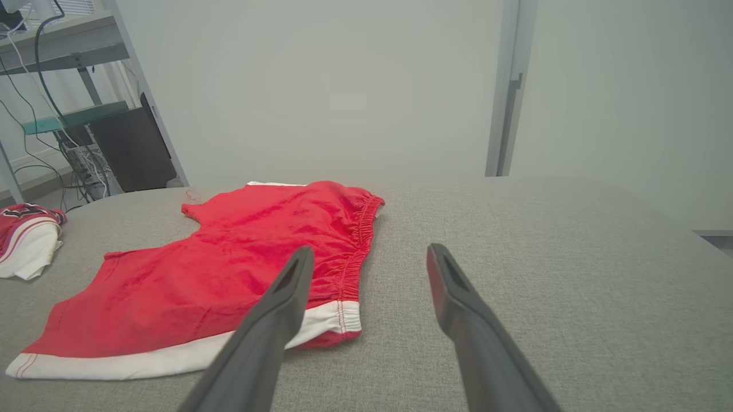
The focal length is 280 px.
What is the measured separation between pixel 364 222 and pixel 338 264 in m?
0.067

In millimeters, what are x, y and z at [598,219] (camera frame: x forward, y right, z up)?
(343, 286, 11)

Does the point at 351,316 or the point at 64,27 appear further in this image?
the point at 64,27

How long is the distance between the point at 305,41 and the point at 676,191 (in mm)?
1069

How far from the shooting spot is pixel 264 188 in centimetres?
49.0

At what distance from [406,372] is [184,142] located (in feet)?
3.250

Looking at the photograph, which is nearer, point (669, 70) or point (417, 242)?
point (417, 242)

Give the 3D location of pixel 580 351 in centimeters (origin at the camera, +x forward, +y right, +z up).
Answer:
(20.1, 15.6, -9.0)

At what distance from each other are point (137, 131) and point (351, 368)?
1.875 m

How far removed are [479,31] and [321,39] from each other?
370mm

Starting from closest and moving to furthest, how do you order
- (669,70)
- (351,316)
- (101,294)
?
(351,316), (101,294), (669,70)

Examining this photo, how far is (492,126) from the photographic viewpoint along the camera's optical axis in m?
0.729

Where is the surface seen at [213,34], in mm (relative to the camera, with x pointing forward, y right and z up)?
(708, -394, 499)

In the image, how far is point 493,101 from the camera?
2.298ft

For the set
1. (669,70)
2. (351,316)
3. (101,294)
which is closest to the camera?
(351,316)

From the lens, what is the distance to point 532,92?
67.7 cm

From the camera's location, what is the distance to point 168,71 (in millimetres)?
774

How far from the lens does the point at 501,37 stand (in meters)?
0.633

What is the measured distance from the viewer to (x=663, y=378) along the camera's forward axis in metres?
0.178

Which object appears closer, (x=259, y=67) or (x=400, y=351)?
(x=400, y=351)

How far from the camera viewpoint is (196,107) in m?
0.816

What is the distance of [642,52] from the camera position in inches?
23.67

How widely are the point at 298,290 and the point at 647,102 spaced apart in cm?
95.2
